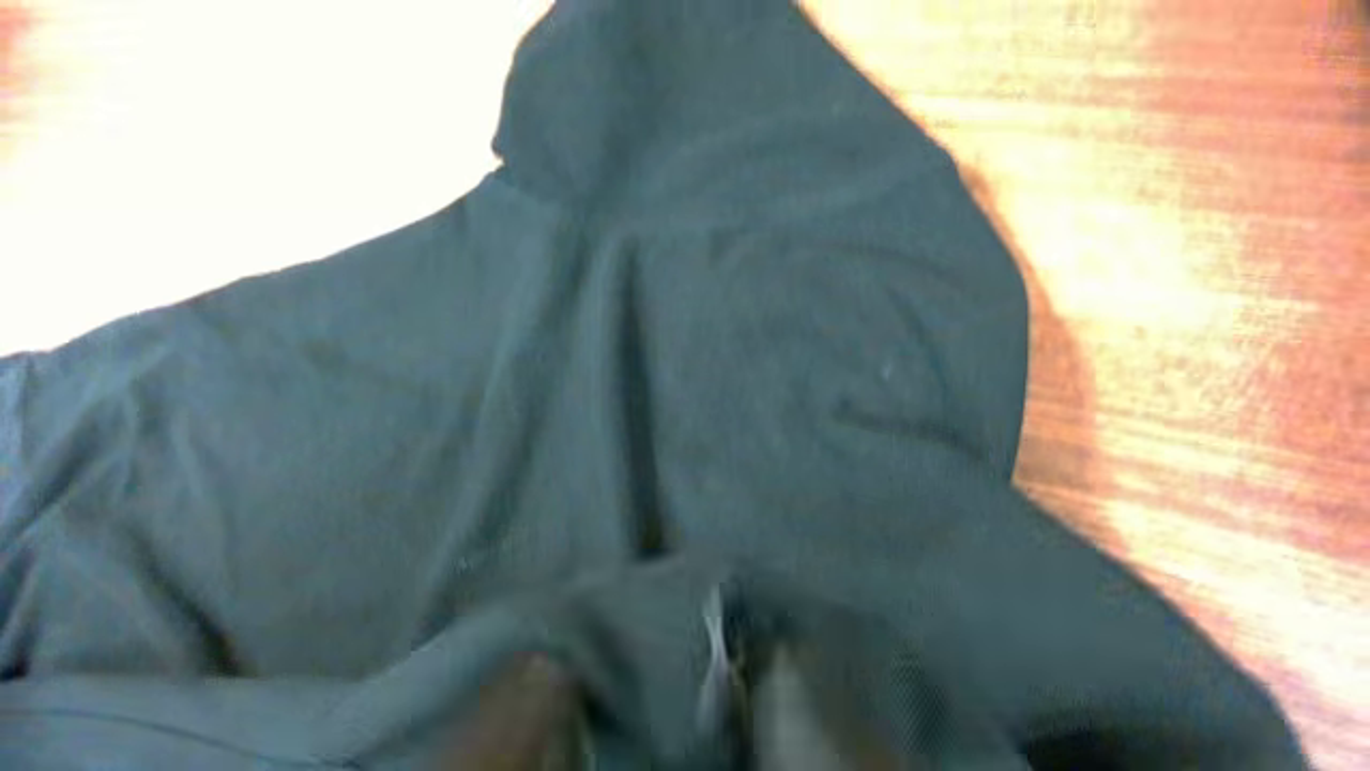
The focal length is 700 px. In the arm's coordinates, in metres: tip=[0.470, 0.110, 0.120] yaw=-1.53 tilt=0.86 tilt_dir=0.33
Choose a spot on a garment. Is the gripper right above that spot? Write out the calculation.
Garment: pixel (596, 429)
Where the gripper would land: (814, 652)
Error right in the picture ≈ -0.076 m
Error up in the picture ≈ 0.078 m
Picture right, in the arm's axes = (cos(yaw), sin(yaw)) = (cos(-1.53), sin(-1.53)) = (0.041, -0.999)
Picture up, in the arm's axes = (-sin(yaw), cos(yaw)) = (0.999, 0.041)
Move = error right * picture right + error up * picture up = -0.076 * (0.041, -0.999) + 0.078 * (0.999, 0.041) = (0.075, 0.079) m
New position = tip + move = (0.470, 0.110) + (0.075, 0.079) = (0.545, 0.189) m
Distance to move = sqrt(0.075^2 + 0.079^2) = 0.109 m
Lined up (within 0.02 m)? 0.109 >= 0.02, so no
